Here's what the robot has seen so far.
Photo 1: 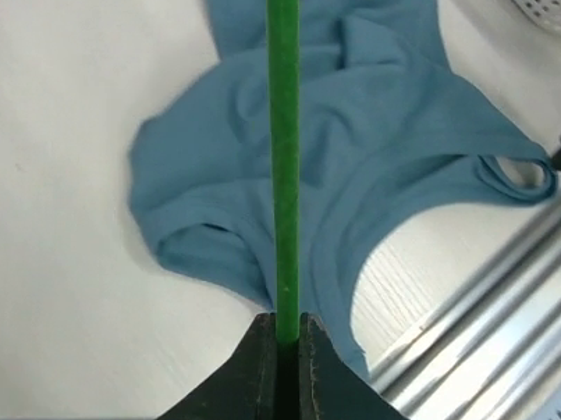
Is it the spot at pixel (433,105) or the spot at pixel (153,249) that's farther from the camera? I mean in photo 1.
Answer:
spot at pixel (433,105)
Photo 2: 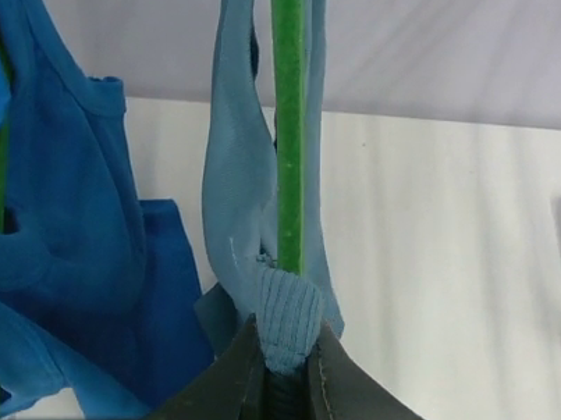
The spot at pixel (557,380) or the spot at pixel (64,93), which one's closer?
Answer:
spot at pixel (64,93)
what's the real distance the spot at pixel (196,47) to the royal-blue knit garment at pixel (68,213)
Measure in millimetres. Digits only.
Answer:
353
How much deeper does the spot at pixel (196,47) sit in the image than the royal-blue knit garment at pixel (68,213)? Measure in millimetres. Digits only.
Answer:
299
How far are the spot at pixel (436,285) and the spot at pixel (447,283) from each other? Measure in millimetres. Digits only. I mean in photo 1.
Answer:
10
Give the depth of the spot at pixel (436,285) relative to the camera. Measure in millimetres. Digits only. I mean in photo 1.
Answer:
433
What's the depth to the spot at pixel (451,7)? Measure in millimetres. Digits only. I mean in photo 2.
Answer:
571
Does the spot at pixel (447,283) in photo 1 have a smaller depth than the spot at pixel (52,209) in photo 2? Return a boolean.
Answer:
False
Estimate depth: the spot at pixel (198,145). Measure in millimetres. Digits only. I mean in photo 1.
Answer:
394
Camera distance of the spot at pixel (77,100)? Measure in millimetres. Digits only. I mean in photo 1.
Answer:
403
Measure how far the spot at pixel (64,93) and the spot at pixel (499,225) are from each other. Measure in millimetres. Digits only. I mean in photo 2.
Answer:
521
